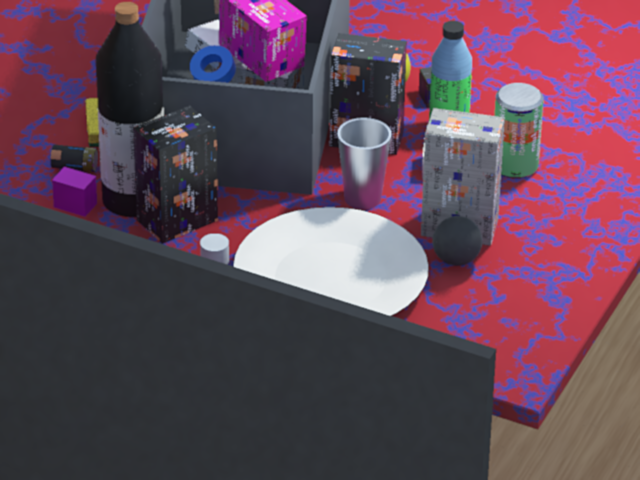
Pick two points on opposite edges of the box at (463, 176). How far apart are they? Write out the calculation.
True span ~ 10.3 cm
Opposite edges: (423, 174), (500, 179)
Span in the image = sqrt((500 - 423)**2 + (179 - 174)**2) = 77 px
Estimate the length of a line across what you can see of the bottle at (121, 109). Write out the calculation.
True span ~ 8.5 cm
Opposite edges: (98, 110), (162, 108)
Span in the image = sqrt((162 - 98)**2 + (110 - 108)**2) = 64 px
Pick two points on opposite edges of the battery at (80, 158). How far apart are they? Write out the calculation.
True span ~ 6.5 cm
Opposite edges: (51, 155), (97, 160)
Span in the image = sqrt((97 - 51)**2 + (160 - 155)**2) = 46 px
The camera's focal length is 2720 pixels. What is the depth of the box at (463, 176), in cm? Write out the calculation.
Depth = focal length * true span / span in the image = 2720 * 10.3 / 77 = 363.8 cm
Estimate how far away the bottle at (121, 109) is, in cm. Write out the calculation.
Depth = focal length * true span / span in the image = 2720 * 8.5 / 64 = 361.2 cm
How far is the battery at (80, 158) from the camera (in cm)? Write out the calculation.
Depth = focal length * true span / span in the image = 2720 * 6.5 / 46 = 384.3 cm
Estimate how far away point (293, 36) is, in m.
3.76
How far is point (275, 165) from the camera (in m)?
3.75
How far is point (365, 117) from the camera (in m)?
3.81
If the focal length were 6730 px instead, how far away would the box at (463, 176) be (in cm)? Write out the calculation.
Depth = focal length * true span / span in the image = 6730 * 10.3 / 77 = 900.2 cm
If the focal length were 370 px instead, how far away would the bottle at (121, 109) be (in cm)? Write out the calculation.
Depth = focal length * true span / span in the image = 370 * 8.5 / 64 = 49.1 cm
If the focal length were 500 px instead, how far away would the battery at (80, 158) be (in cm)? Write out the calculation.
Depth = focal length * true span / span in the image = 500 * 6.5 / 46 = 70.7 cm
